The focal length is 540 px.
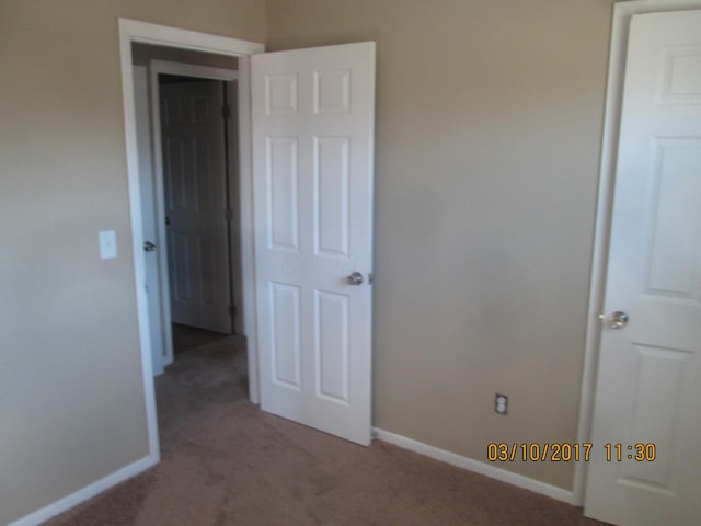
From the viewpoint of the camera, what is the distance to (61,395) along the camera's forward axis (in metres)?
2.39

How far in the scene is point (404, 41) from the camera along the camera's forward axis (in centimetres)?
260

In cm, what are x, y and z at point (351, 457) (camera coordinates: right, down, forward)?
(0, 102, 285)

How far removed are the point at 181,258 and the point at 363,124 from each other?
285 cm

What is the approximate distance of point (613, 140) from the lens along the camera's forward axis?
2.17 metres

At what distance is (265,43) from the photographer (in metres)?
3.10

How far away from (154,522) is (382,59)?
2.37m

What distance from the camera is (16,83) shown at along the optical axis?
2.11 metres

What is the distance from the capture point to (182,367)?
160 inches

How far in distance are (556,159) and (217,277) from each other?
127 inches

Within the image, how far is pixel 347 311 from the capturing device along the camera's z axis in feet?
9.48

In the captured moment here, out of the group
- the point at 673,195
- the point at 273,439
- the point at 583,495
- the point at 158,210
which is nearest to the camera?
the point at 673,195

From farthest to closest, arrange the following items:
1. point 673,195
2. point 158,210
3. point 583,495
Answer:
point 158,210
point 583,495
point 673,195

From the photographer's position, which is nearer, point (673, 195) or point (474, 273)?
point (673, 195)

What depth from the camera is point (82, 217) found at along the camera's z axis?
93.9 inches

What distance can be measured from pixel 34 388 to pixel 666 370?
2.60 meters

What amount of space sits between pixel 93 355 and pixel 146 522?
0.77 meters

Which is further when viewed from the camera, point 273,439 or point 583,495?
point 273,439

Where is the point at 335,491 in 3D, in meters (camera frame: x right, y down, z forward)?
(-0.07, 1.08, 2.57)

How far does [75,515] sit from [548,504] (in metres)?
2.12

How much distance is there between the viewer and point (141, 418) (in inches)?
107

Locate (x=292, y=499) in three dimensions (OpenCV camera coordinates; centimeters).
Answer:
(-27, 109, 251)

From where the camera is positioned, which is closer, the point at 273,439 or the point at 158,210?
the point at 273,439
